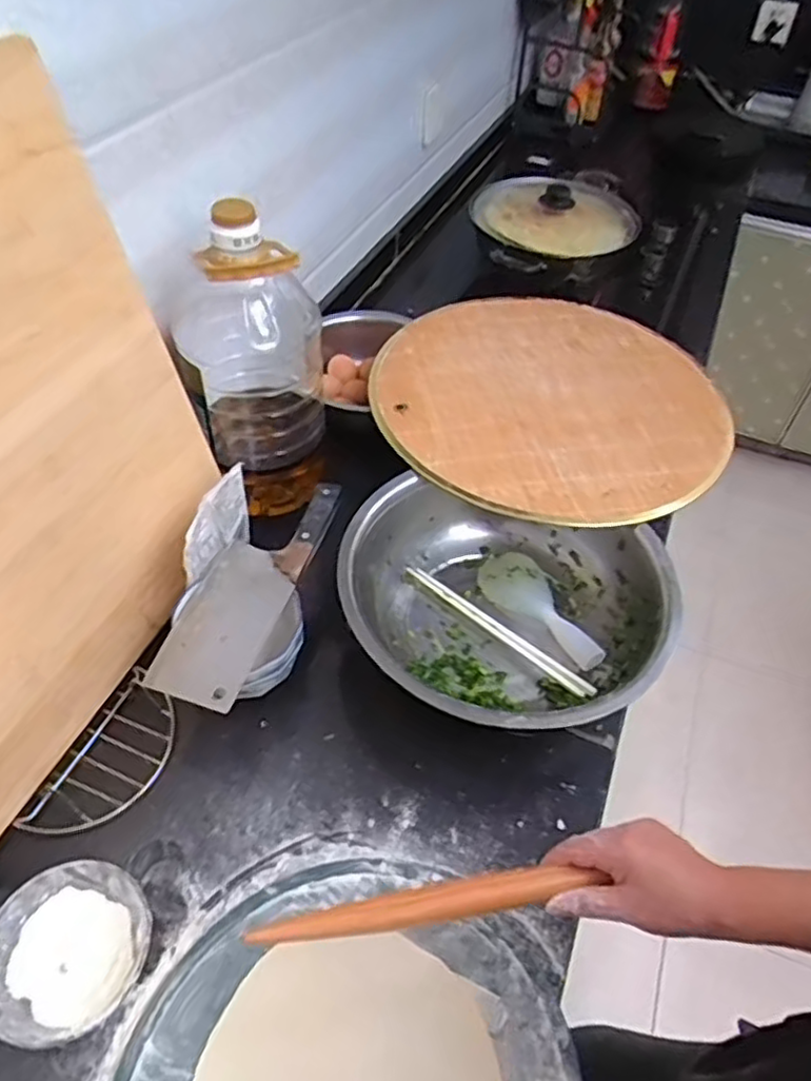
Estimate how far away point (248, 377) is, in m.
0.73
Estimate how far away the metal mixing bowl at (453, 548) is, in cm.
74.7
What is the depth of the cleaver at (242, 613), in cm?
72.1
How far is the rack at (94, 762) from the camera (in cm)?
67.3
